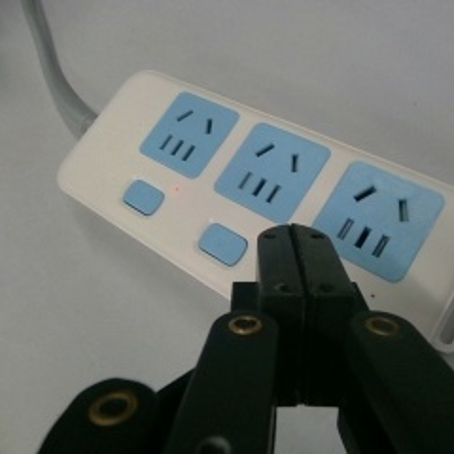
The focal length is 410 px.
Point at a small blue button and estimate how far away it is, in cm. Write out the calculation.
Location: (222, 243)
Edges: (203, 232), (241, 255)
Size in pixels = √((241 - 203)² + (255 - 232)²) = 44 px
Physical size ≈ 1.7 cm
Depth = focal length × physical size / size in pixels = 410 × 1.7 / 44 = 15.8 cm
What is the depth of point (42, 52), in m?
0.269
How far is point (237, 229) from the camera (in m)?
0.149
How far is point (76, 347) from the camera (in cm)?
18.3
